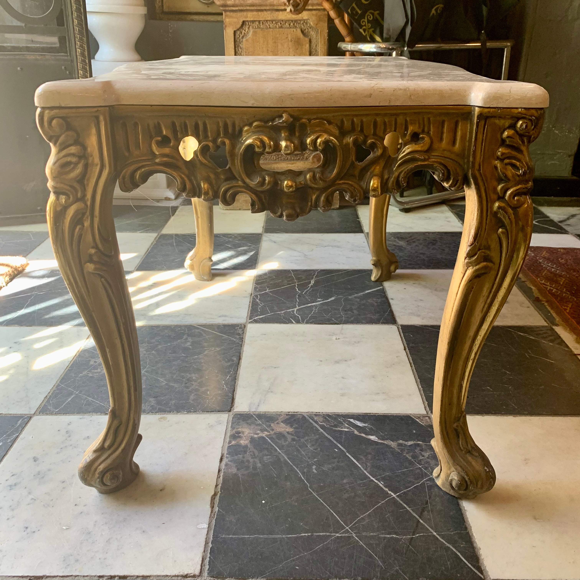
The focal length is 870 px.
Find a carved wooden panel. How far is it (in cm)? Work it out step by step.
Pixel: (289, 152)
Opposite edges: (118, 152), (463, 149)
Size in pixels = sqrt((463 - 118)^2 + (152 - 149)^2) = 345 px
Real size: about 42.4 cm
Distance = focal length * real size / size in pixels = 870 * 42.4 / 345 = 106.9 cm
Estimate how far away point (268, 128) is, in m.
1.055
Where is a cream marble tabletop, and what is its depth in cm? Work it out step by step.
Pixel: (289, 84)
Opposite edges: (39, 87), (547, 94)
Size in pixels = sqrt((547 - 39)^2 + (94 - 87)^2) = 508 px
Real size: about 61.0 cm
Distance = focal length * real size / size in pixels = 870 * 61.0 / 508 = 104.5 cm
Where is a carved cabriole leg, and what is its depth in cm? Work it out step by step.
Pixel: (482, 283)
Opposite edges: (450, 492), (511, 112)
Size in pixels = sqrt((511 - 450)^2 + (492 - 112)^2) = 385 px
Real size: about 48.4 cm
Distance = focal length * real size / size in pixels = 870 * 48.4 / 385 = 109.4 cm
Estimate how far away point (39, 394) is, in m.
1.452
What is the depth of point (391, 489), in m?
1.222
